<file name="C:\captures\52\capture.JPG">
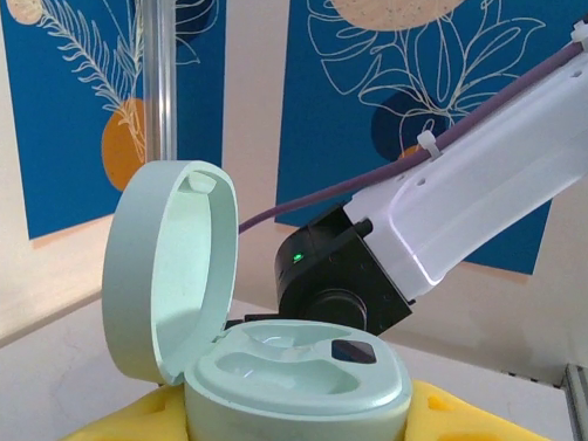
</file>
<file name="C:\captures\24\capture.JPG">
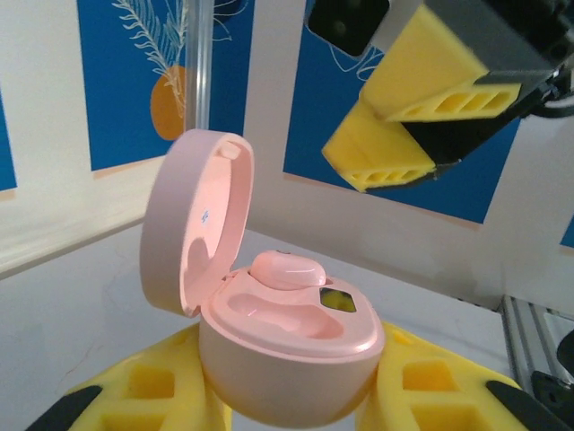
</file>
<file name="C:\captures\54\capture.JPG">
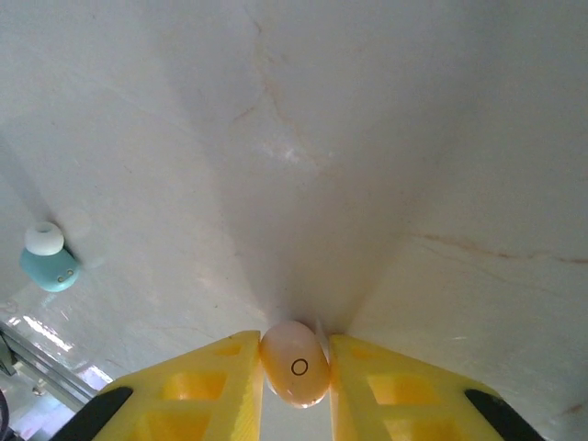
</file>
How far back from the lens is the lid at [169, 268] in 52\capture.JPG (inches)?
about 3.7 inches

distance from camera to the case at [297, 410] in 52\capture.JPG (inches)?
about 2.6 inches

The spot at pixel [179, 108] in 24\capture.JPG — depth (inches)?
about 31.6 inches

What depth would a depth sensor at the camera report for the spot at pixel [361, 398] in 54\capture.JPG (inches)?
about 2.4 inches

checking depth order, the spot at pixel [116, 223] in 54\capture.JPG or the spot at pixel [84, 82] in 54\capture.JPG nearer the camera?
the spot at pixel [84, 82] in 54\capture.JPG

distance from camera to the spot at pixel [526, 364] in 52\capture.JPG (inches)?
about 27.5 inches

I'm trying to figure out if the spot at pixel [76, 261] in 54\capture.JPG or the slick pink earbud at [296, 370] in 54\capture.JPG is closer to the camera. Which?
the slick pink earbud at [296, 370] in 54\capture.JPG

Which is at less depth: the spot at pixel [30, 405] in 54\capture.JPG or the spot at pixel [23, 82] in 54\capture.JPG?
the spot at pixel [23, 82] in 54\capture.JPG

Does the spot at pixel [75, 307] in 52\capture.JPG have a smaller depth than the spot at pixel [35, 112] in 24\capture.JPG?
no

